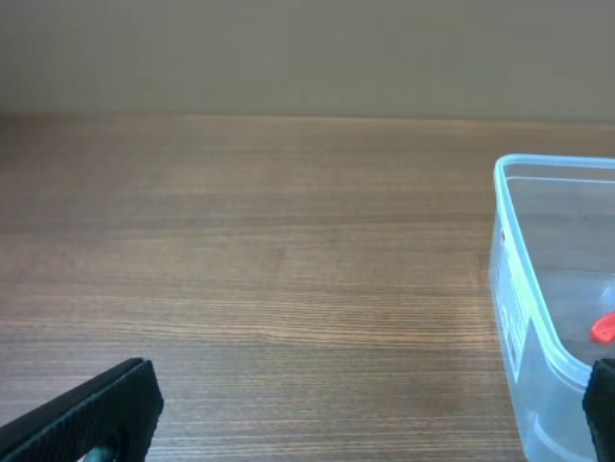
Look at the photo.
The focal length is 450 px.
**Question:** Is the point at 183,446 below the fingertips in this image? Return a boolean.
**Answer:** True.

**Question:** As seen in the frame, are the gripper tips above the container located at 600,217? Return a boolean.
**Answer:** False.

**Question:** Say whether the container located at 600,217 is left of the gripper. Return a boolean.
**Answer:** false

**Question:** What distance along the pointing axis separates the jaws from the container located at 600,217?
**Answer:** For the fingertips to be even with the container located at 600,217, the arm must advance 0.23m.

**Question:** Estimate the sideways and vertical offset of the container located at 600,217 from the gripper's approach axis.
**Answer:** To line the gripper up with the container located at 600,217 in its own frame, it should move 0.16m right and 0.07m down.

